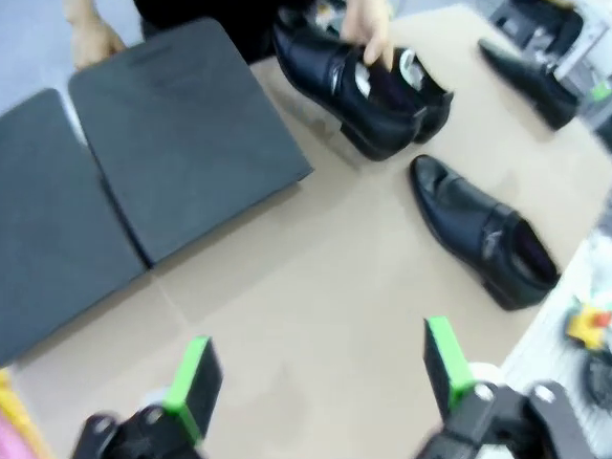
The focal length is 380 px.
Hey, which is nearer the camera, the spot at pixel (x=591, y=440) or the spot at pixel (x=263, y=296)? -> That would be the spot at pixel (x=263, y=296).
Estimate how far from the lens the spot at pixel (x=499, y=172) is. -> Approximately 603 mm.
Report the depth value at the spot at pixel (x=549, y=334). -> Somewhere near 657 mm.
checking depth order, the spot at pixel (x=515, y=334) or the spot at pixel (x=86, y=156) nearer the camera? -> The spot at pixel (x=86, y=156) is in front.
does the camera sit more than 50 mm from the spot at pixel (x=449, y=390)
Reply YES or NO. -> YES
In the actual world, the spot at pixel (x=549, y=334) is how far from the spot at pixel (x=449, y=390)? -> Just about 744 mm.
